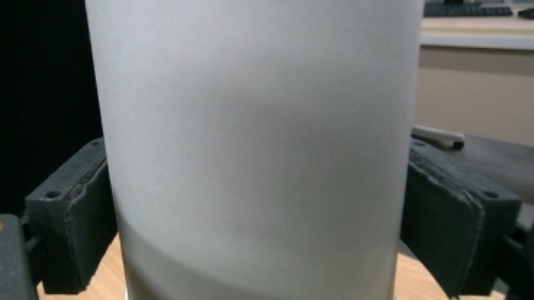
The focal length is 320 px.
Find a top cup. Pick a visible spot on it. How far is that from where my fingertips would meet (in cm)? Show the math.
Where the fingertips would meet: pixel (250, 147), depth ≈ 11.2 cm
Top cup: pixel (260, 122), depth ≈ 5.4 cm
Ahead = object depth - fingertip depth = 5.4 - 11.2 = -5.8 cm
Right of the fingertips ≈ -0.3 cm
Down from the fingertips ≈ -0.8 cm
Distance = √(ahead² + right² + down²) = √((-5.8)² + (-0.3)² + (-0.8)²) = 5.9 cm
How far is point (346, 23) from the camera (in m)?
0.051
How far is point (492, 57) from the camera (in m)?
1.099
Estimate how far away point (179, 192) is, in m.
0.061
